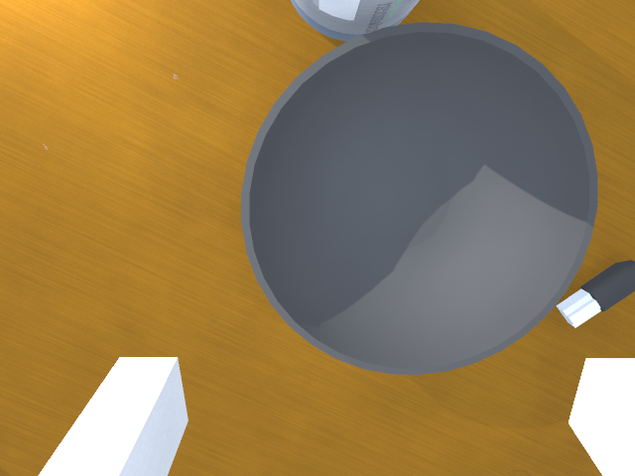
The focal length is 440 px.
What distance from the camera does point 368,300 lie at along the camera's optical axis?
0.21m

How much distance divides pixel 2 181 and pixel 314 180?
0.492 feet

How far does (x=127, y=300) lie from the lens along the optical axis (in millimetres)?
224

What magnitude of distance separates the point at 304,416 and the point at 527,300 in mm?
133

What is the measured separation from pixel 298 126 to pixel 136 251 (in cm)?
10.5

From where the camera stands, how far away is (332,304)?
0.20 metres

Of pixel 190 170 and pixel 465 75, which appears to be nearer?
pixel 465 75

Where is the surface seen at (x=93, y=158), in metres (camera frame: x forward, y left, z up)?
(0.207, 0.106, 0.038)

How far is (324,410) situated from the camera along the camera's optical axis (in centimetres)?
23.9

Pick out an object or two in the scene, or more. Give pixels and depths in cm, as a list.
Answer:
- plug [599,293]: 21.0 cm
- bowl [419,198]: 20.8 cm

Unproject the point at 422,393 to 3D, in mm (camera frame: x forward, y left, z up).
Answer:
(236, -57, -84)

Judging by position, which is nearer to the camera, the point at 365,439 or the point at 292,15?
the point at 292,15

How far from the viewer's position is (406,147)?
0.20 meters

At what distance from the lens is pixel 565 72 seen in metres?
0.20

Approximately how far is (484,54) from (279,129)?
0.261 ft

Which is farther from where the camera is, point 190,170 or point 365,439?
point 365,439

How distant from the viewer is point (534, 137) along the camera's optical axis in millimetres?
177

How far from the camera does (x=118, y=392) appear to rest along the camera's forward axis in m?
0.08
